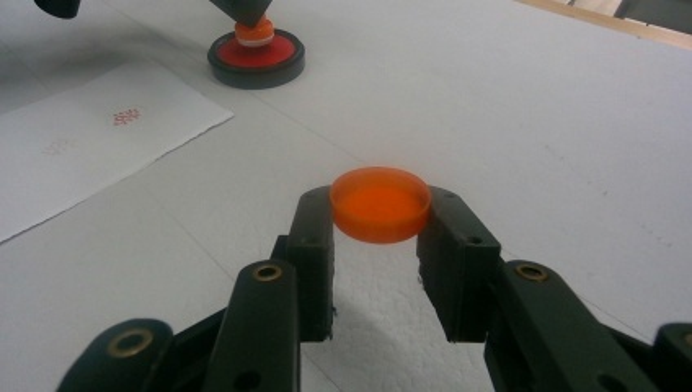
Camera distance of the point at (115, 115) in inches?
8.7 inches.
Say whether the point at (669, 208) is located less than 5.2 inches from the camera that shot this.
Nope.
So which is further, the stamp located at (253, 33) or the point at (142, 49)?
The point at (142, 49).
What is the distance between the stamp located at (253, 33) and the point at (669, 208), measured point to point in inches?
10.3 inches.
